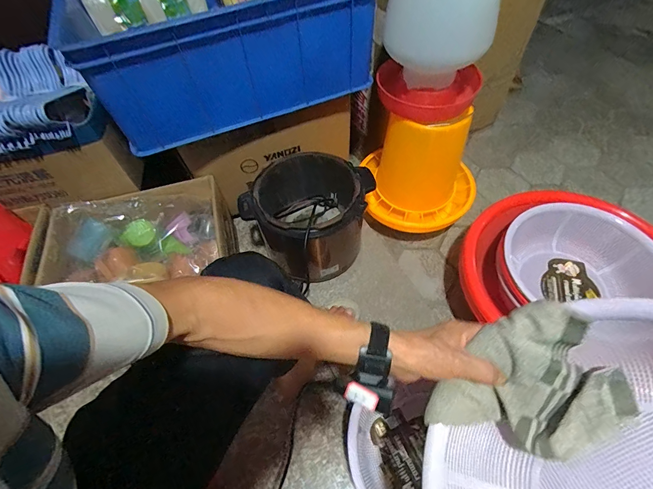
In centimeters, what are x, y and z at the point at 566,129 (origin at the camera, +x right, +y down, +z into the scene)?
(93.2, -44.7, 131.0)

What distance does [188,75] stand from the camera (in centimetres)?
66.5

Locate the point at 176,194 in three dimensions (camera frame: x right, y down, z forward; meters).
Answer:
(-0.408, -0.137, 0.918)

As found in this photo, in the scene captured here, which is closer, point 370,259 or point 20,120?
point 20,120

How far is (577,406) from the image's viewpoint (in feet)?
1.141

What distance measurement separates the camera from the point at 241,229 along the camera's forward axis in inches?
43.56

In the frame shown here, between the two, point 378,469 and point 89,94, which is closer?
point 378,469

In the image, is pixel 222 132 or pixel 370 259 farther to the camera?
pixel 370 259

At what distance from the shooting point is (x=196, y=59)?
64.0 centimetres

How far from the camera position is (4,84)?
2.681ft

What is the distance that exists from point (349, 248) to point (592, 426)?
0.626m

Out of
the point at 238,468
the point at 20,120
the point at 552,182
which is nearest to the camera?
the point at 20,120

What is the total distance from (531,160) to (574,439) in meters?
1.109

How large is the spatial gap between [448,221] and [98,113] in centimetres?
93.9

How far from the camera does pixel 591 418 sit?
34.0 cm

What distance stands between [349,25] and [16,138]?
27.21 inches

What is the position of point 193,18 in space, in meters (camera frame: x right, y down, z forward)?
(-0.221, -0.375, 0.558)

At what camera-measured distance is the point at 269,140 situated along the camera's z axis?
864 mm

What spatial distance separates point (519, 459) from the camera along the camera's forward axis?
0.411 m

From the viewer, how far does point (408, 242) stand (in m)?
1.037

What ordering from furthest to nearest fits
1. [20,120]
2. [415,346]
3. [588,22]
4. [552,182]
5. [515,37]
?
1. [588,22]
2. [552,182]
3. [515,37]
4. [20,120]
5. [415,346]

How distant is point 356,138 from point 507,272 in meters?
0.676

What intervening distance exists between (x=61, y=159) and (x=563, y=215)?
120.9 cm
